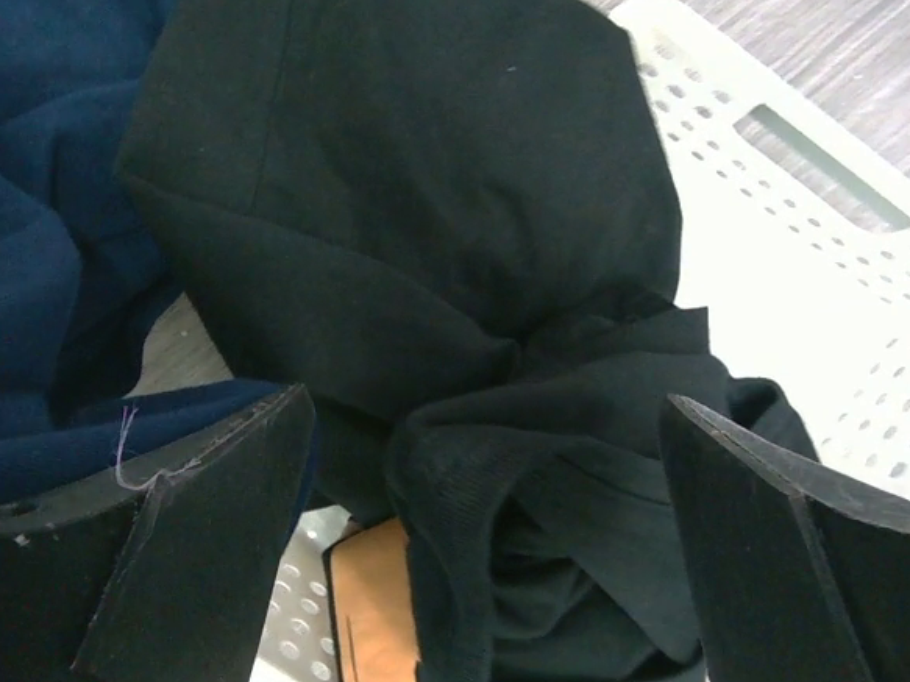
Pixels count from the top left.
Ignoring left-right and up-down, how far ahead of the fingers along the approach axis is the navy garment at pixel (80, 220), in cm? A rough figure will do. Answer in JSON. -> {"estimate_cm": 6}
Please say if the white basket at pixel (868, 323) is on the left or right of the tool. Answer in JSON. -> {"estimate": "right"}
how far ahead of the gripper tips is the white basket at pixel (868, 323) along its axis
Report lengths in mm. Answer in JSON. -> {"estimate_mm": 118}
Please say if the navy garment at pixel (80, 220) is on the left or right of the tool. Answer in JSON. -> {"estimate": "left"}
